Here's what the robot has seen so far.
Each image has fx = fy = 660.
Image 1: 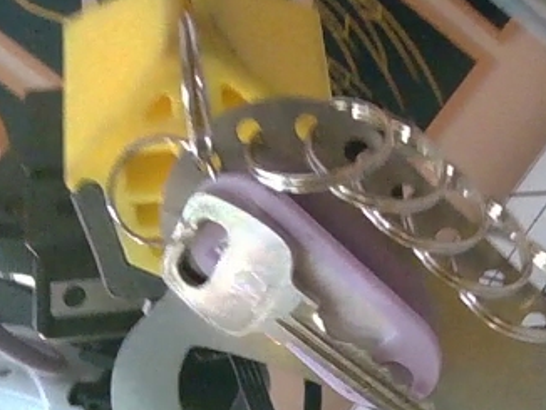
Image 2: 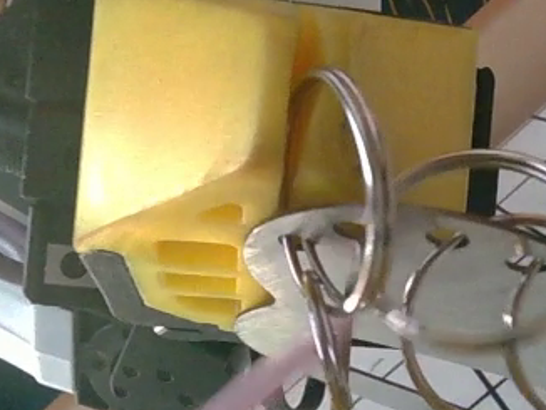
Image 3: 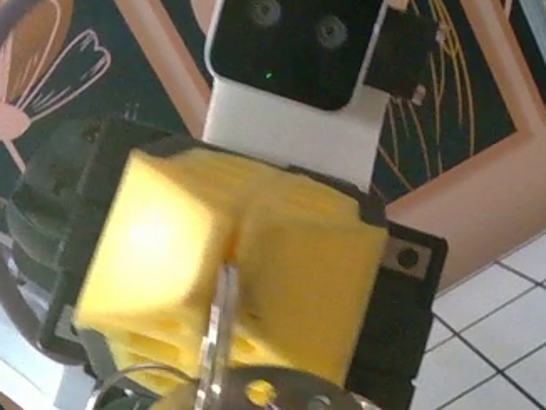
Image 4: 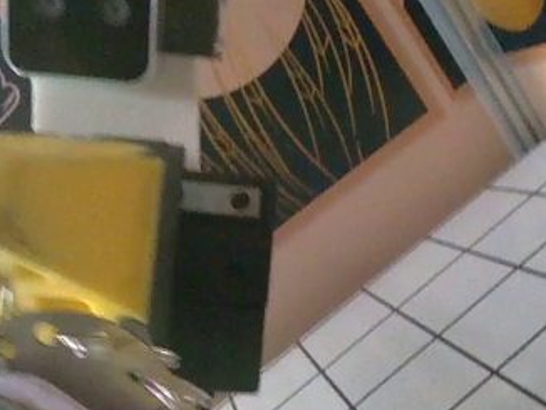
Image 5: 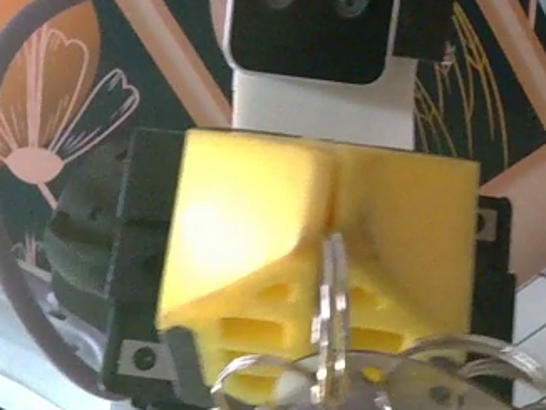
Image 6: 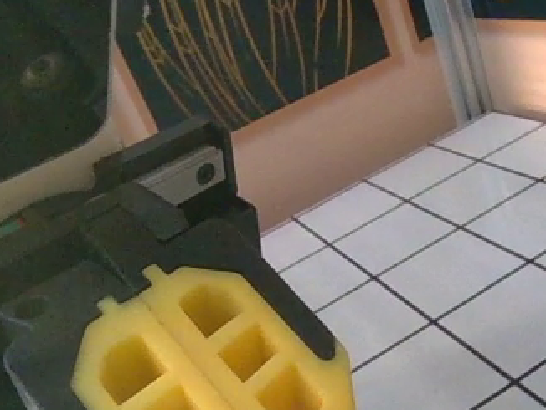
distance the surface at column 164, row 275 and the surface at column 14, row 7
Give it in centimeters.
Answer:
5.7
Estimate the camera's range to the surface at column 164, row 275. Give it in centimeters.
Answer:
13.4
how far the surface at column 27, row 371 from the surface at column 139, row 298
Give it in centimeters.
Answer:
2.4
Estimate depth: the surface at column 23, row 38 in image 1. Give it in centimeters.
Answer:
74.1
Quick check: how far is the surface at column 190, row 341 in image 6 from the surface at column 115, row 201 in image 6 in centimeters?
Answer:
4.3
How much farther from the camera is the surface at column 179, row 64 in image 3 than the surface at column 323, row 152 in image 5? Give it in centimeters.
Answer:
66.3
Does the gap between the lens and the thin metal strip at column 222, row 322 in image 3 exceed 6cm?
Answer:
yes
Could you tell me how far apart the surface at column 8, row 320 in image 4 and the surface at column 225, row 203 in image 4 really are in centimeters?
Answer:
8.6
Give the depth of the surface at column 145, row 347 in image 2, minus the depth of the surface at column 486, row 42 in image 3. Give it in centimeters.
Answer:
-54.8
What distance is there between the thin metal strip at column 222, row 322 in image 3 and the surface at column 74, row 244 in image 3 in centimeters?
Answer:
9.0
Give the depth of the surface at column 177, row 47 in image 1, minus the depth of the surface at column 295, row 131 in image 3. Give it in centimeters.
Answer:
-8.2
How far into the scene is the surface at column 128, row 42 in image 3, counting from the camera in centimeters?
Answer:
74.1
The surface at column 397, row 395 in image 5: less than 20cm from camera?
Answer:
yes
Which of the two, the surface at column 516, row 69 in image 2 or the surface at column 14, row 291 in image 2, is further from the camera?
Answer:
surface at column 516, row 69 in image 2
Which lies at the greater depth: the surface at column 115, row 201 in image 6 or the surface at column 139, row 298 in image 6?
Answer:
surface at column 115, row 201 in image 6
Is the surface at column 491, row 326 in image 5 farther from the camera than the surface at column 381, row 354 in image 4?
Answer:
no
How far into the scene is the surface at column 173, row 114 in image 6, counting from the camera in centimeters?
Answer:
77.4
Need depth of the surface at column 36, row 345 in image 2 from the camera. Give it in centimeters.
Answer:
25.8
